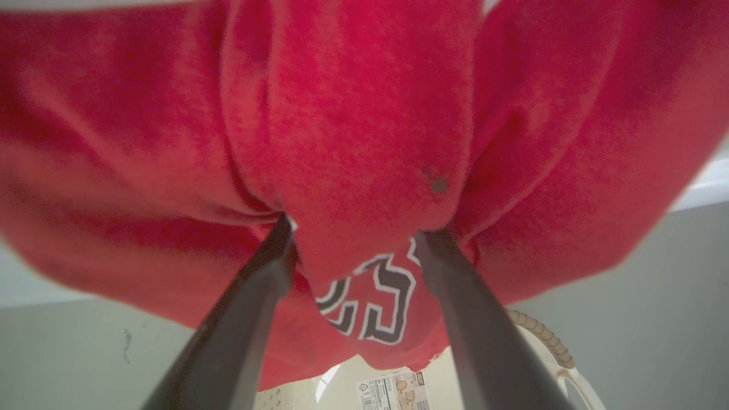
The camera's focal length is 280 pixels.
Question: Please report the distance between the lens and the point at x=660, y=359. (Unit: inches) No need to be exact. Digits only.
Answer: 14

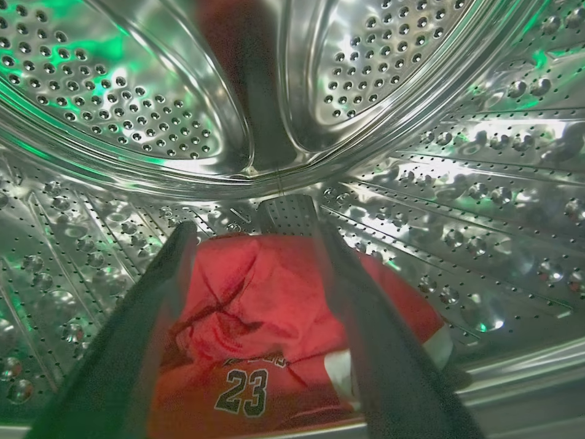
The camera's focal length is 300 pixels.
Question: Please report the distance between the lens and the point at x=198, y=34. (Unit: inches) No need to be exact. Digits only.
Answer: 10

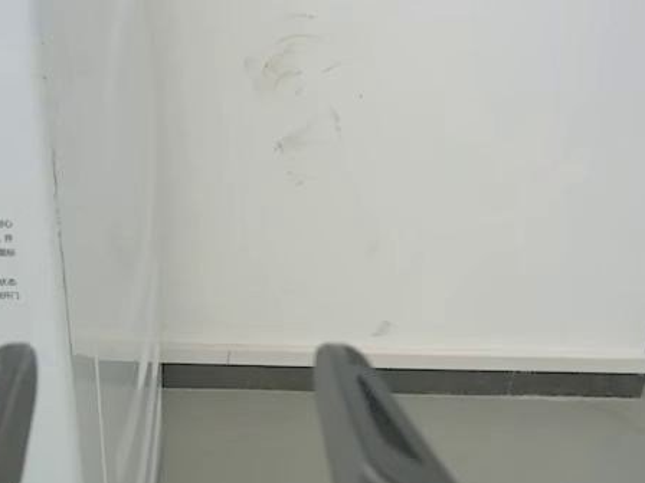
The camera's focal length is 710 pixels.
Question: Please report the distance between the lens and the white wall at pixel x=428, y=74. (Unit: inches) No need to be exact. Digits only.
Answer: 35

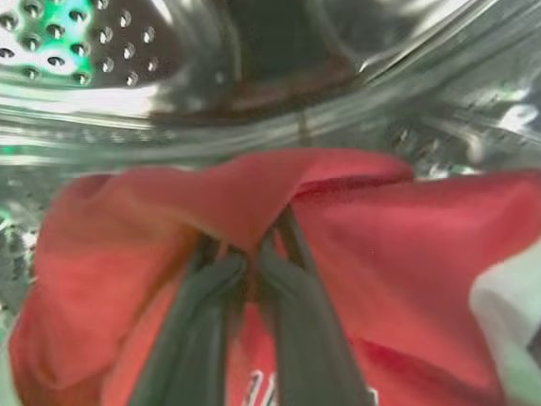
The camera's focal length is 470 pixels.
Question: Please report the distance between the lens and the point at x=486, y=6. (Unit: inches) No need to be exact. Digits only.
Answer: 10

